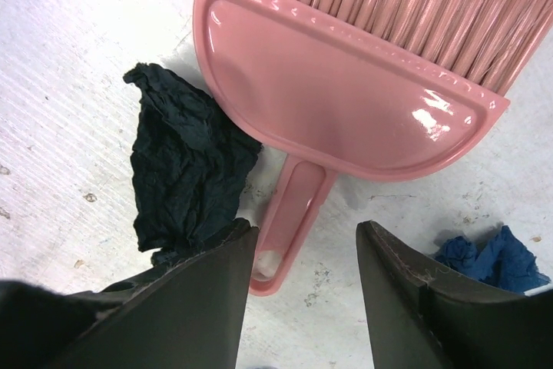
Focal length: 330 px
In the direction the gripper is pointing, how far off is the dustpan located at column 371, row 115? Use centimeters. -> Estimated 2.1 centimeters.
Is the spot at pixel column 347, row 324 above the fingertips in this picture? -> No.
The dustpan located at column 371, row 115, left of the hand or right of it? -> right
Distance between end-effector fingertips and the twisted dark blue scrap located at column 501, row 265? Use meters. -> approx 0.095 meters
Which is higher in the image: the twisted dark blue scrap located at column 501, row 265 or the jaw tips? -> The jaw tips are higher in the image.
